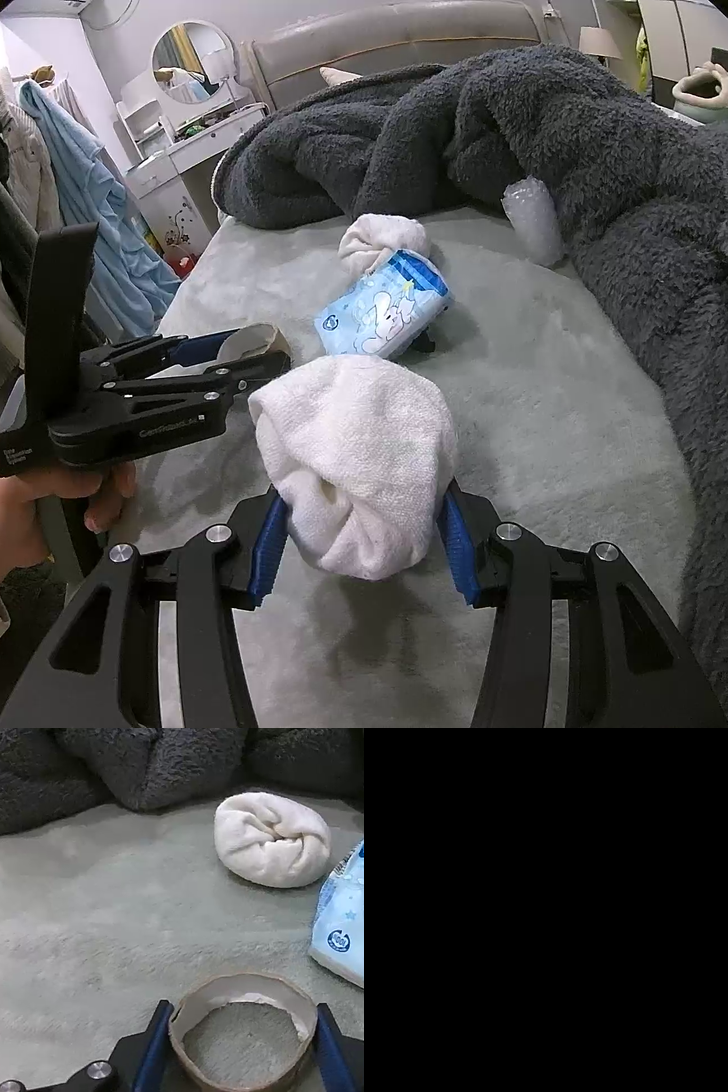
**Range to the dark grey fleece blanket at column 298, row 731?**
Around 22.5 cm

**Which one is less deep in the scene, the pale bedspread at column 61, row 921 or point column 197, row 798?**
The pale bedspread at column 61, row 921

**I'm trying to figure out if point column 0, row 939 or point column 354, row 812 is closer to the camera. Which?**
Point column 0, row 939

